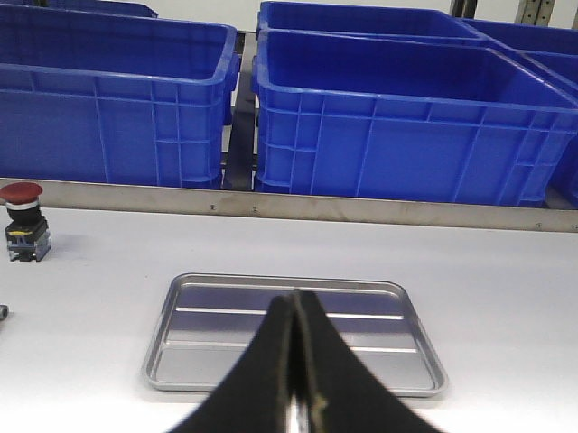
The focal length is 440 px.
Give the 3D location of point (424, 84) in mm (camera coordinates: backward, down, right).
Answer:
(-842, -230, 261)

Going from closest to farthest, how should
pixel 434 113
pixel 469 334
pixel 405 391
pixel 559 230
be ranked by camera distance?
1. pixel 405 391
2. pixel 469 334
3. pixel 434 113
4. pixel 559 230

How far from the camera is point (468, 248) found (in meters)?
0.576

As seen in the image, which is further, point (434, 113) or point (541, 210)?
point (541, 210)

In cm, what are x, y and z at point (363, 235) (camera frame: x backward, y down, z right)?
(-58.4, 3.9, 10.1)

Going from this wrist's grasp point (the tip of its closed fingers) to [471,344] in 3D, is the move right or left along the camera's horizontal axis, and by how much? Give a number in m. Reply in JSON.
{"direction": "right", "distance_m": 0.167}

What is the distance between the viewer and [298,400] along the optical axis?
9.6 centimetres

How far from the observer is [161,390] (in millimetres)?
333

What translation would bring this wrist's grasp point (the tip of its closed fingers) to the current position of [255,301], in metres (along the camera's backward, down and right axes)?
(-0.320, 0.062, -0.034)

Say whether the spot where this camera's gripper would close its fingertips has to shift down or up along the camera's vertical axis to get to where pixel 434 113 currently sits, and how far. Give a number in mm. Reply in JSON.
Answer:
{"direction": "up", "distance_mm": 144}

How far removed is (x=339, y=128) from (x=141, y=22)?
435mm

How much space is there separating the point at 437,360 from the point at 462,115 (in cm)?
30.3

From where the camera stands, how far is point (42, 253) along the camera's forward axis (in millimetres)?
478

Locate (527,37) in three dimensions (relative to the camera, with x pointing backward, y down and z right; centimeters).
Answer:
(-103.0, -38.8, 55.4)

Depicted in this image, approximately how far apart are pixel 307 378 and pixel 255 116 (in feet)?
2.590

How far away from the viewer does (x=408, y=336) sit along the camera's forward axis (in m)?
0.410

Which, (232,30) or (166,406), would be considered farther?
(232,30)

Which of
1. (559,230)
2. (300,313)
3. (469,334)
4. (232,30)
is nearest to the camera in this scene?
(300,313)

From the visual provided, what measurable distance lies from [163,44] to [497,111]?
1.826ft

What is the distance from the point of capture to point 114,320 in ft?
1.308

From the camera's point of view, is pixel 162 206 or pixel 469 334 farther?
pixel 162 206

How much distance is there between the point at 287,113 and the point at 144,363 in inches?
12.84

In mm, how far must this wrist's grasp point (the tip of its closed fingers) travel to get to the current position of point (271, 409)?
50

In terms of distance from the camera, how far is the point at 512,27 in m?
1.023

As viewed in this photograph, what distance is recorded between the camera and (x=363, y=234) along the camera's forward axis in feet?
1.925

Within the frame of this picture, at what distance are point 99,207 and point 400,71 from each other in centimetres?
57.4

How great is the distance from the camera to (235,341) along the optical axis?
0.385 meters
